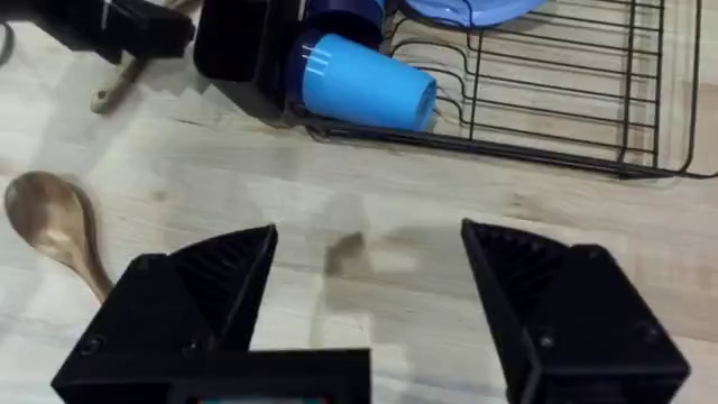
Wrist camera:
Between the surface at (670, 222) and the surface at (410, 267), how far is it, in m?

0.277

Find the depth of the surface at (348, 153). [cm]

44.2

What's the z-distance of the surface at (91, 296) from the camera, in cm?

42.2

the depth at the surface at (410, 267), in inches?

16.7

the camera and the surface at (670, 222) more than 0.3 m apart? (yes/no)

Yes

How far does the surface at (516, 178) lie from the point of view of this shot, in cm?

43.6

